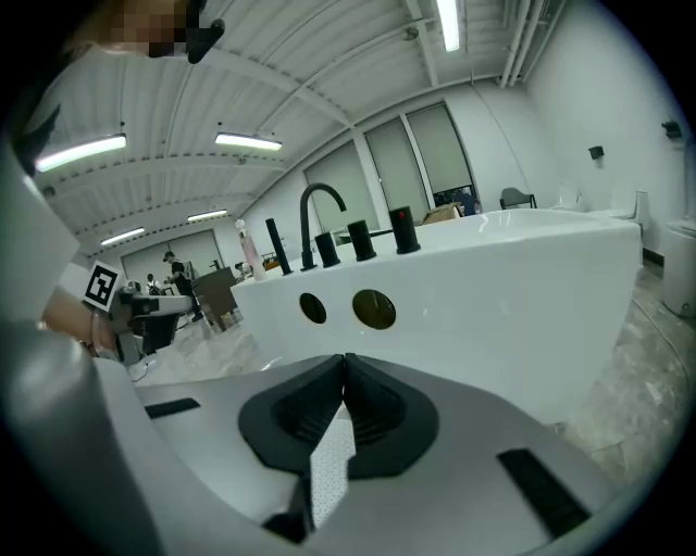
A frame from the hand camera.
What is the direct line distance between pixel (275, 293) and pixel (310, 281)?
A: 12 cm
B: 21 cm
Answer: B
Between pixel (457, 205) and pixel (328, 213), what's the distance?
A: 152 cm
B: 301 cm
Answer: B
quick check: pixel (452, 285) or pixel (328, 213) closer to cam?
A: pixel (328, 213)
B: pixel (452, 285)
Answer: B
Quick one: depth of pixel (404, 213)?
A: 15 cm
B: 8 cm
C: 29 cm
D: 55 cm
Answer: C
What's the depth of pixel (396, 139) in this frame?
A: 255 cm
B: 161 cm
C: 64 cm
D: 101 cm
Answer: A
